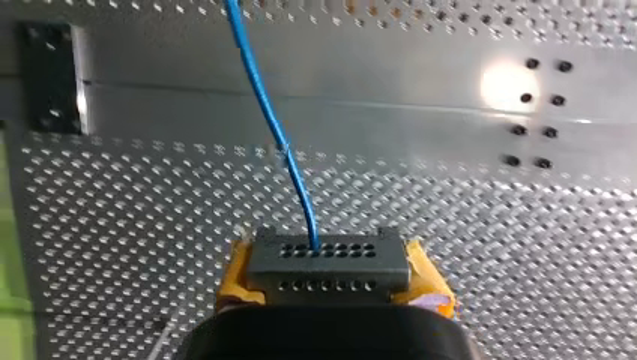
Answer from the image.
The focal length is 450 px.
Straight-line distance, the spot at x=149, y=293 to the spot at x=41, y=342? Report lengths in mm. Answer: 148 mm
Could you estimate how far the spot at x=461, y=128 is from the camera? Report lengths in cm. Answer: 43.1 cm
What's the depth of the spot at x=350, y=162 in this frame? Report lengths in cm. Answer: 44.4 cm
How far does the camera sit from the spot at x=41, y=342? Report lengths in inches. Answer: 20.4 in
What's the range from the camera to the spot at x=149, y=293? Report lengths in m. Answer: 0.497 m
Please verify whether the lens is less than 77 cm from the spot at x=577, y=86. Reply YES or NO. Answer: YES
